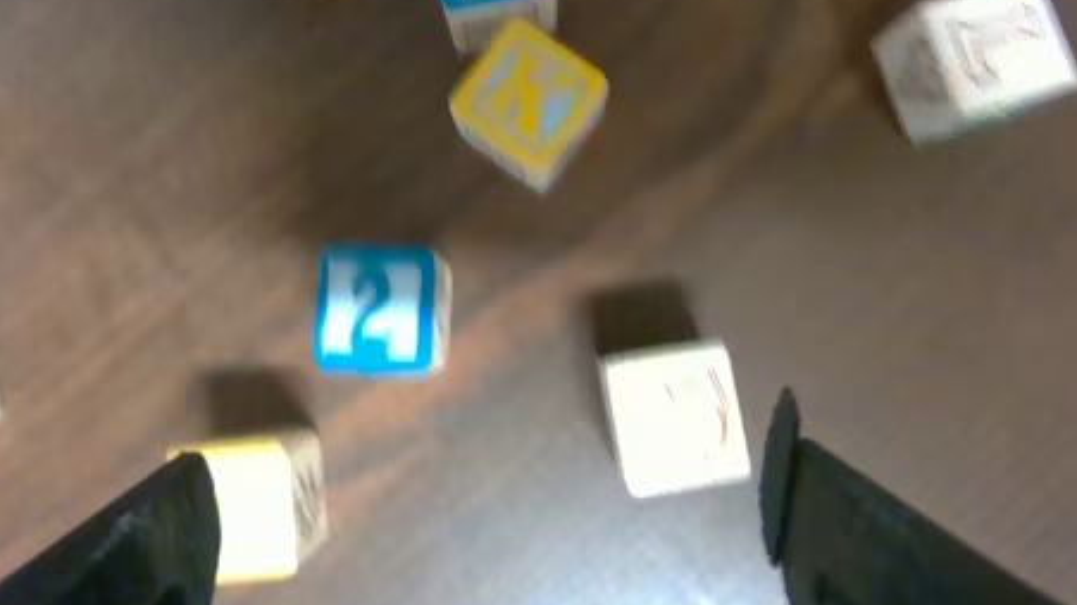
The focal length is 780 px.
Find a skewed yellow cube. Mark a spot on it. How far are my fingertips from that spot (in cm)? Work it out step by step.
Where the fingertips would meet: at (481, 520), depth ~ 9.5 cm
Skewed yellow cube: at (530, 96), depth ~ 19.6 cm
Forward = object depth - fingertip depth = 19.6 - 9.5 = 10.1 cm
Right of the fingertips ~ 1.2 cm
Down from the fingertips ~ -7.0 cm
Total distance = sqrt(forward**2 + right**2 + down**2) = sqrt(10.1**2 + 1.2**2 + (-7.0)**2) = 12.3 cm
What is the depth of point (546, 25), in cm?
22.2
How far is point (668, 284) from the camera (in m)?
0.218
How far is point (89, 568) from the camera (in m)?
0.068
